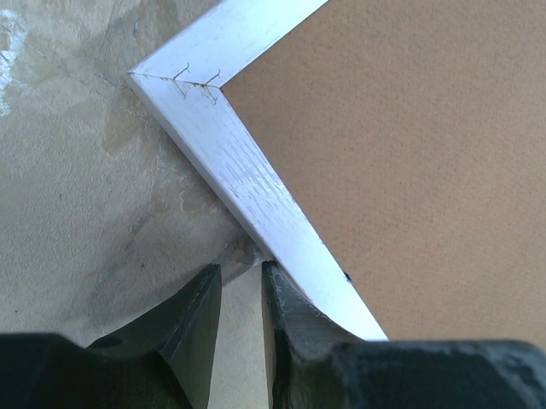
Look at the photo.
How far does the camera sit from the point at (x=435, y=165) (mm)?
about 169 millimetres
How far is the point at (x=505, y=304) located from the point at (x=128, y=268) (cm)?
about 21.7 centimetres
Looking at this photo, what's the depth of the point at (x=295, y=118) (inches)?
about 5.4 inches
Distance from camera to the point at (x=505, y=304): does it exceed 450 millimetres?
nope
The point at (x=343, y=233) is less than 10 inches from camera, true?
yep
